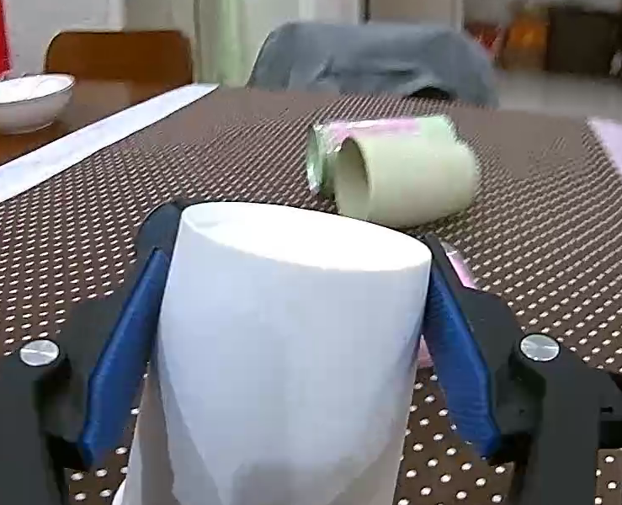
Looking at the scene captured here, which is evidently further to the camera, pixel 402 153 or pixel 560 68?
pixel 560 68

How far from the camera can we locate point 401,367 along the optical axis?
0.104 metres

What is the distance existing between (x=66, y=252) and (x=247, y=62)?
2.290m

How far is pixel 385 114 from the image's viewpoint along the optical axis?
720 mm

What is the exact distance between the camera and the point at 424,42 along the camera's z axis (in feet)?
3.187

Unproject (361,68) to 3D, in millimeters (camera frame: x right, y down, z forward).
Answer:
(105, -369, 1009)

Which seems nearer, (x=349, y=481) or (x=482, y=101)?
(x=349, y=481)

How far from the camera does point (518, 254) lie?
0.392 m

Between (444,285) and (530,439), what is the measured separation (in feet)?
0.144

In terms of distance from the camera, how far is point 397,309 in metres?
0.100

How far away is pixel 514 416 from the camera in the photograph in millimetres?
74

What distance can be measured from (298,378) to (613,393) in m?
0.055

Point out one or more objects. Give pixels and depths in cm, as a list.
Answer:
- white cup [277,409]: 9.3 cm
- dotted tabletop [539,241]: 40.7 cm

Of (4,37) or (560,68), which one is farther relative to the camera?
(560,68)

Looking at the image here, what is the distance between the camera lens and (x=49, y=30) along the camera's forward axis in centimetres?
130.0

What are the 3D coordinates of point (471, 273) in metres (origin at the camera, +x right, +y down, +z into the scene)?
(0.118, 0.019, 0.376)

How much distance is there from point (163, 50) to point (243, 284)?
107.4 centimetres

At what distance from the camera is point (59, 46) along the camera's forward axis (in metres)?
1.116
